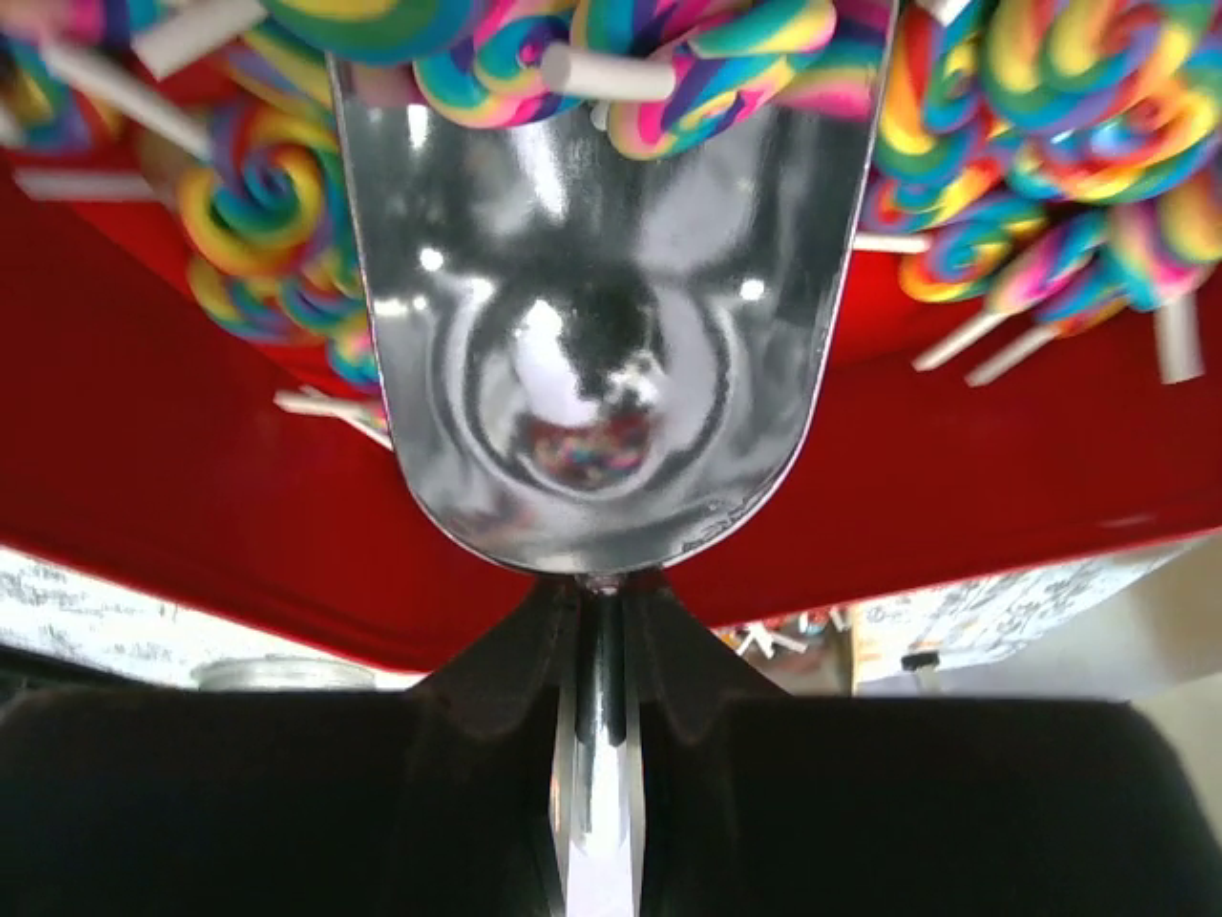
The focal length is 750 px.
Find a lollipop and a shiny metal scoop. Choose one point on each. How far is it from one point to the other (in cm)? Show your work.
Lollipop: at (485, 85), depth ≈ 8.9 cm
Shiny metal scoop: at (604, 323), depth ≈ 10.7 cm
Gap across the image ≈ 2.9 cm
Depth gap = 10.7 - 8.9 = 1.8 cm
Straight-line distance = √(gap across the image² + depth gap²) = √(2.9² + 1.8²) = 3.4 cm
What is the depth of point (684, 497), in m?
0.12
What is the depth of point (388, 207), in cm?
9.7
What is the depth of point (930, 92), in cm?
11.3
